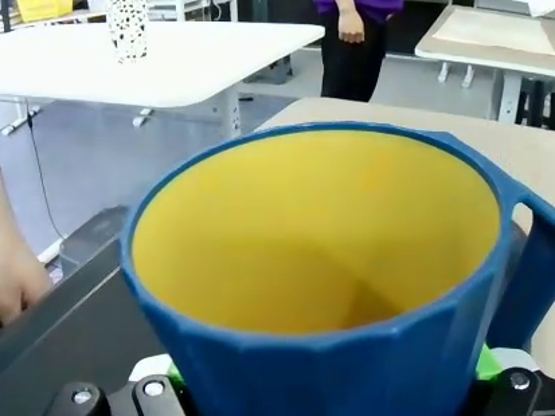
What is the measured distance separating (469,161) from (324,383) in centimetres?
6.0

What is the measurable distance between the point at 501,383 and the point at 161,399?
73 mm

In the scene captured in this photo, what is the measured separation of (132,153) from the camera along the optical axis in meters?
2.491

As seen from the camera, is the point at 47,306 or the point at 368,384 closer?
the point at 368,384

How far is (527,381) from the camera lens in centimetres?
9.0

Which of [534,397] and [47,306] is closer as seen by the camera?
[534,397]

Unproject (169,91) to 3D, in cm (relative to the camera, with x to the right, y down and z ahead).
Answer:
(-15.7, -16.5, 67.9)

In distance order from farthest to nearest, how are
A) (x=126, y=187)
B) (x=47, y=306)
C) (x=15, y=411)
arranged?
1. (x=126, y=187)
2. (x=47, y=306)
3. (x=15, y=411)

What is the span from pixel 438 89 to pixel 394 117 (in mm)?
3088

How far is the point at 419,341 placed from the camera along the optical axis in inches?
2.67

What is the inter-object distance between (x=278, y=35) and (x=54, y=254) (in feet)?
4.007

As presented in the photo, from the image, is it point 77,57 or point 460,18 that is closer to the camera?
point 77,57

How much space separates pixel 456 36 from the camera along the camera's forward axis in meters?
1.441

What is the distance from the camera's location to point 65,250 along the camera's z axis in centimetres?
113.2

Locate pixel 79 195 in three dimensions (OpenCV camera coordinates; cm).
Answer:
(-91.3, -5.0, 212.5)

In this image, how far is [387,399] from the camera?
0.074m

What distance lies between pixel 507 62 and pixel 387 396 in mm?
1337

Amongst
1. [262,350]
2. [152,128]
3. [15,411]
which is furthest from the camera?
[152,128]

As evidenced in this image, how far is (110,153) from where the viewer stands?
250.0 cm

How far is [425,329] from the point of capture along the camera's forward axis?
67mm

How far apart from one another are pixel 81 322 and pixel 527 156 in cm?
42.3

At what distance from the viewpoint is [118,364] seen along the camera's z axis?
0.240m

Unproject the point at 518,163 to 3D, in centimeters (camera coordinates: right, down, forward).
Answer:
(23.1, -4.2, 42.8)
